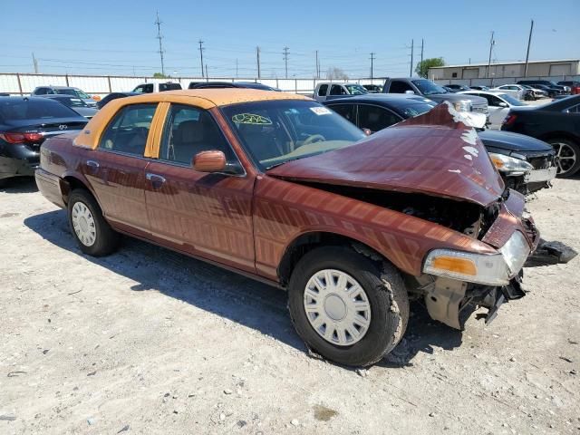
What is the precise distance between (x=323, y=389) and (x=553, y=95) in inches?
1808

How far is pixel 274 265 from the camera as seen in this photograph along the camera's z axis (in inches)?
125

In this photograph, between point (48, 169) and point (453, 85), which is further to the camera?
point (453, 85)

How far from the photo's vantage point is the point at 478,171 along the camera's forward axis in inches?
112

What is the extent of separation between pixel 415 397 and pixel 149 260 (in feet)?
10.1

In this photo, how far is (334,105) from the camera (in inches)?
297

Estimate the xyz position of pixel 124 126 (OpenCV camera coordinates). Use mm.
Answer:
(-1564, -861, 4359)

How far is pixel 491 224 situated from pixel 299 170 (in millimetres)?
1255

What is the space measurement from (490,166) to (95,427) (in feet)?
9.52

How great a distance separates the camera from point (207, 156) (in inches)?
122

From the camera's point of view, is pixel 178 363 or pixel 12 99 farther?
pixel 12 99

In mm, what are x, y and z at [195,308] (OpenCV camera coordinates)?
(-774, 745, 3770)

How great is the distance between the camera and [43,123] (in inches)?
306

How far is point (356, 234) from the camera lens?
2.68 metres

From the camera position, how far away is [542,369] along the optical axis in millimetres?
2900

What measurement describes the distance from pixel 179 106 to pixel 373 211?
79.0 inches

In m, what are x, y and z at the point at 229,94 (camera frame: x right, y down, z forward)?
(-0.50, -1.03, 3.85)

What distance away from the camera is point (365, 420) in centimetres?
251

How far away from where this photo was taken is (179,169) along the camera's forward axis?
367 cm

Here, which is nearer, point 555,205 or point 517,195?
point 517,195

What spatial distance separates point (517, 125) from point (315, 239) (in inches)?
285

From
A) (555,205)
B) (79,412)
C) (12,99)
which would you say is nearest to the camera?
(79,412)

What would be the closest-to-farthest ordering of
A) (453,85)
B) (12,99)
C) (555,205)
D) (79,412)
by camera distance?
(79,412), (555,205), (12,99), (453,85)
